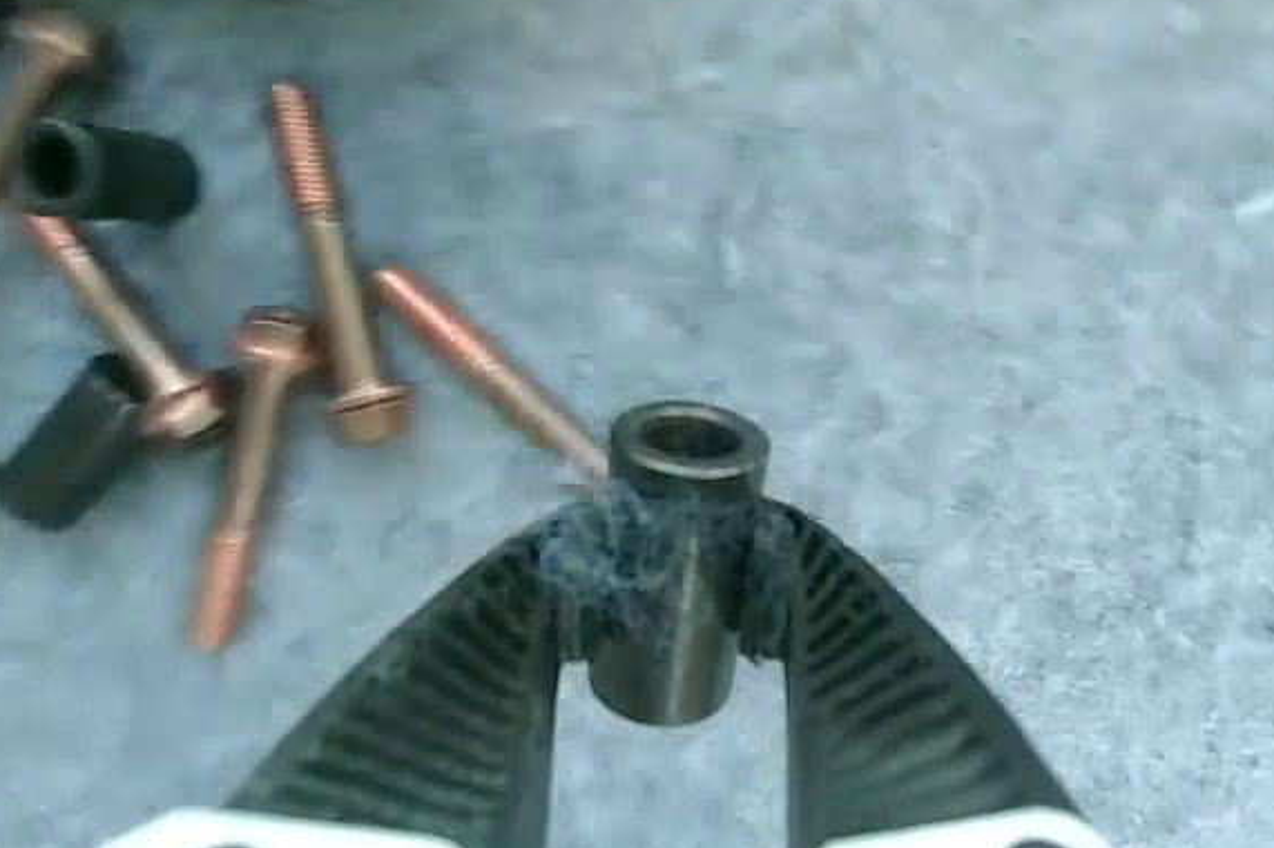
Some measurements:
Estimate how far from the lens the hex-headed bolt near 188,409 is. I need it in m. Roughly is fine.
Approximately 0.20 m.
How far from the hex-headed bolt near 188,409 is the dark metal sleeve near 83,172 (m)? Roughly is fine.
Approximately 0.05 m.
Is the dark metal sleeve near 83,172 more than 0.03 m wide, edge to edge? (Y/N)
N.
